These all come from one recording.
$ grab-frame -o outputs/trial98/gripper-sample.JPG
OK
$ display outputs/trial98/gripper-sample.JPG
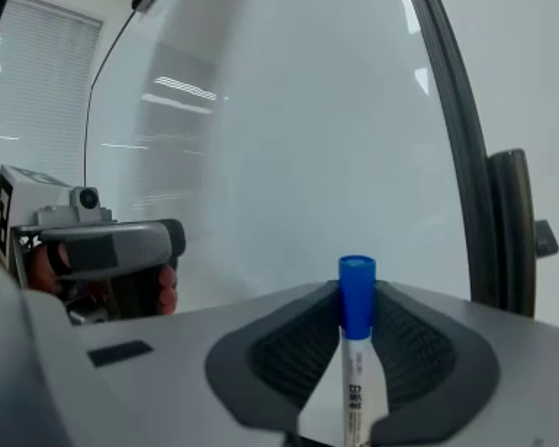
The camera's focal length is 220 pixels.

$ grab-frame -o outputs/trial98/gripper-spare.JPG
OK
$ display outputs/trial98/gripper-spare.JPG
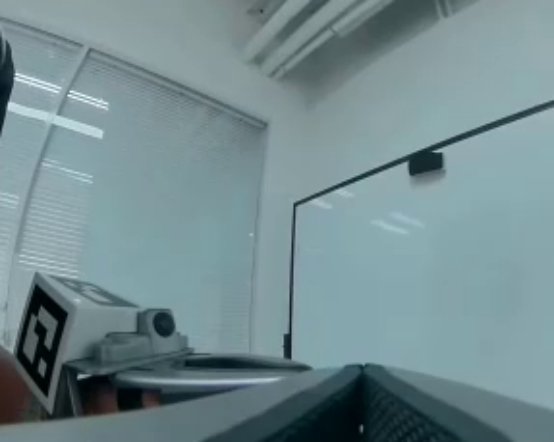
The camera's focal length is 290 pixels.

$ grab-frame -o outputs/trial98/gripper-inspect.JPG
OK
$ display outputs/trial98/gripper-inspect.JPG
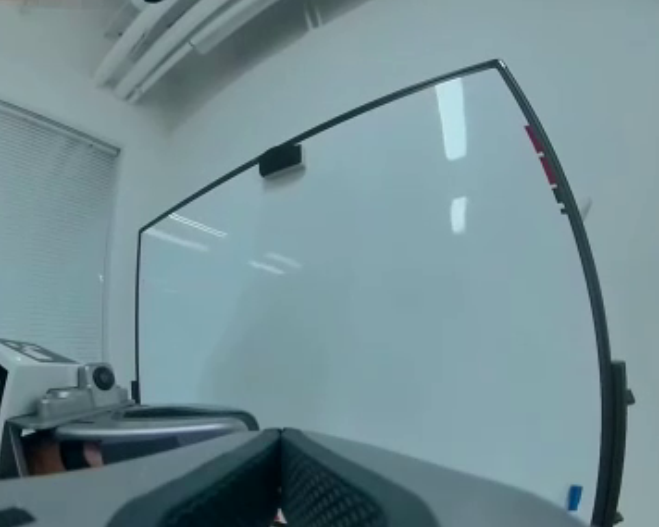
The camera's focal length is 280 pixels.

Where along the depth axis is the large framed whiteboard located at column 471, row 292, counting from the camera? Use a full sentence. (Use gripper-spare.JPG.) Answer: From the look of it, the large framed whiteboard located at column 471, row 292 is 63.7 centimetres from the camera.
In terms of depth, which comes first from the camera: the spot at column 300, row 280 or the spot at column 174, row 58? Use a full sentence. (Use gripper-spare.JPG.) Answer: Looking at the spot at column 300, row 280 and the spot at column 174, row 58, what sits nearer the lens is the spot at column 300, row 280.
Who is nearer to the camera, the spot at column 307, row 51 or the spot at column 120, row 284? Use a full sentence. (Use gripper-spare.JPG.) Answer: From the camera's viewpoint, the closer of the spot at column 307, row 51 and the spot at column 120, row 284 is the spot at column 120, row 284.
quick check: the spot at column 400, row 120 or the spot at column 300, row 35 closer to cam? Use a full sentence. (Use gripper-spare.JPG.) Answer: Looking at the spot at column 400, row 120 and the spot at column 300, row 35, the camera sits closer to the spot at column 400, row 120.
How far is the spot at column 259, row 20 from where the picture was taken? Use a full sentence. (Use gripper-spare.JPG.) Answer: Seen from the camera, the spot at column 259, row 20 lies at a depth of 210.6 centimetres.
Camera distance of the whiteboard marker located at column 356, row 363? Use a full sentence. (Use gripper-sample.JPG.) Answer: From the lens, the whiteboard marker located at column 356, row 363 is about 11.3 centimetres away.
